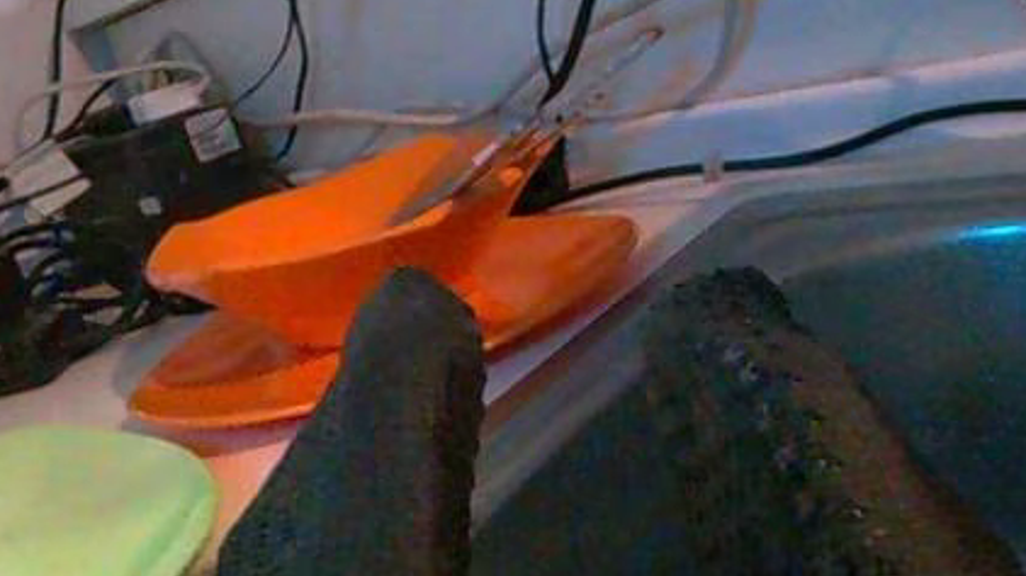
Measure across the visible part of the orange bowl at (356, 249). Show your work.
Physical span ≈ 13.2 cm
Opposite edges: (210, 302), (516, 192)
Span in pixels = sqrt((516 - 210)^2 + (302 - 192)^2) = 325 px
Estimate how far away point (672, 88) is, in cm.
52.5
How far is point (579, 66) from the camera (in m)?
0.52
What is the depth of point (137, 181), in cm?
68.7
